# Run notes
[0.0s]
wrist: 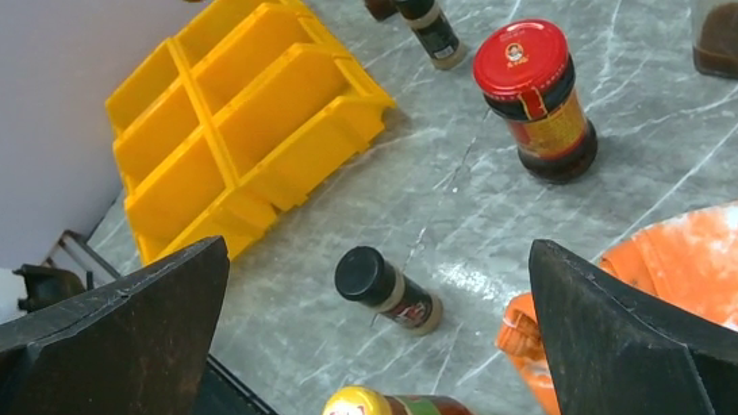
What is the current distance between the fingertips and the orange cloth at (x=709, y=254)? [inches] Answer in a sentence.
Measured at the fingertips, my distance to the orange cloth at (x=709, y=254) is 11.1 inches.

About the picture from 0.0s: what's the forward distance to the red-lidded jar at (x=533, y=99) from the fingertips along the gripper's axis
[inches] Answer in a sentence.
The red-lidded jar at (x=533, y=99) lies ahead of the gripper tips, along the gripper axis, by 7.5 inches.

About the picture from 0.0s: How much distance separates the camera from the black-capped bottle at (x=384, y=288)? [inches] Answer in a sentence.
Seen from the camera, the black-capped bottle at (x=384, y=288) lies at a depth of 14.8 inches.

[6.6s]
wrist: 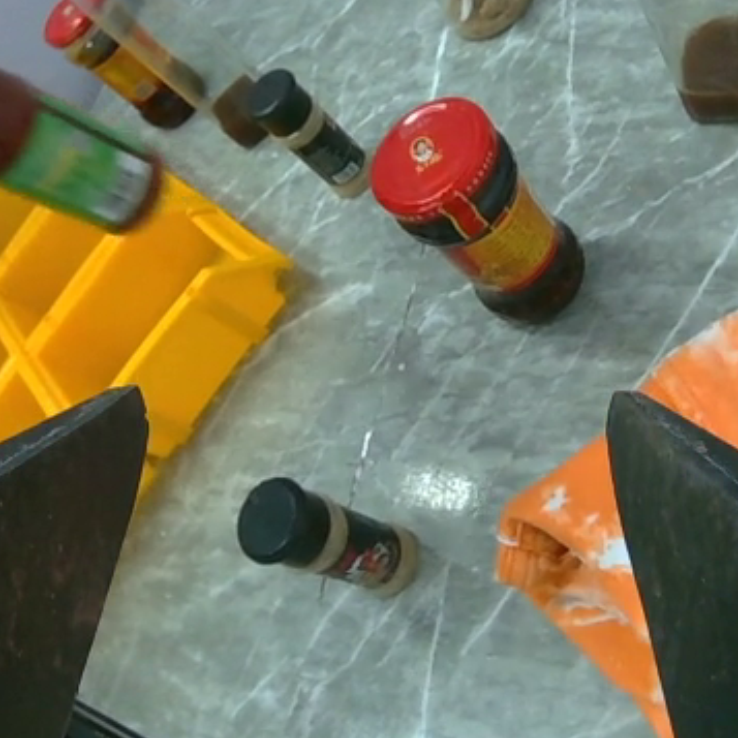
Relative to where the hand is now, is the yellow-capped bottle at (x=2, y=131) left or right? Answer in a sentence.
Relative to the gripper, the yellow-capped bottle at (x=2, y=131) is on the left.

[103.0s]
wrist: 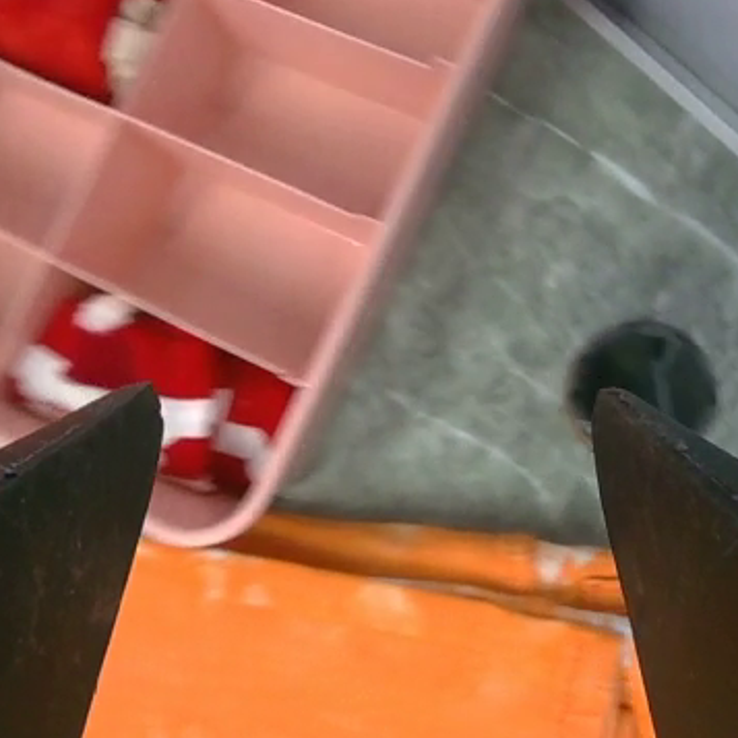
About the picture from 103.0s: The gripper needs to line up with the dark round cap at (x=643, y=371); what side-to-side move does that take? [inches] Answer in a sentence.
The left/right displacement of the dark round cap at (x=643, y=371) relative to the tool tip is 2.9 inches to the right.

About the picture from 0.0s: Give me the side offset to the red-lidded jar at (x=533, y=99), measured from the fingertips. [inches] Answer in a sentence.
The left-right offset of the red-lidded jar at (x=533, y=99) with respect to the end effector is 3.8 inches to the right.

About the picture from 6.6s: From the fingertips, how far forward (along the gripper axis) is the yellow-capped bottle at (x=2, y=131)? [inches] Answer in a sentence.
The fingertips would draw level with the yellow-capped bottle at (x=2, y=131) after a forward move of 8.3 inches.

